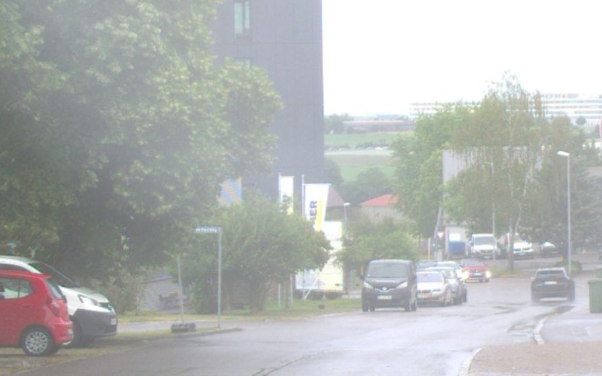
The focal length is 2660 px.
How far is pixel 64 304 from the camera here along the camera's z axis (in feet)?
157

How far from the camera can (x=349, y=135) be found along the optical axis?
22.1 meters

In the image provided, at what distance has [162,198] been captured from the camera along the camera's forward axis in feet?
172

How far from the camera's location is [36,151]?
44.2 m

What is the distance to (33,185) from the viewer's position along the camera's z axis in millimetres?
42658

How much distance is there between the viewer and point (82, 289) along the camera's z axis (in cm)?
5247

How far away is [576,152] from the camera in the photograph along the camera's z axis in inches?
870

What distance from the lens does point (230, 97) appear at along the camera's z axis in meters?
52.0

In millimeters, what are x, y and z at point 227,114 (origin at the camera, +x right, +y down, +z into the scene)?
(-1423, -1418, 51975)

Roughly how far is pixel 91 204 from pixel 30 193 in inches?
112

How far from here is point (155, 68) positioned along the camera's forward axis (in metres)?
41.9

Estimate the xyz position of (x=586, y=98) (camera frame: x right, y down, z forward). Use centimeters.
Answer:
(236, -74, 2195)

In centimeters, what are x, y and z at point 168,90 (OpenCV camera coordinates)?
(-211, -154, 4269)
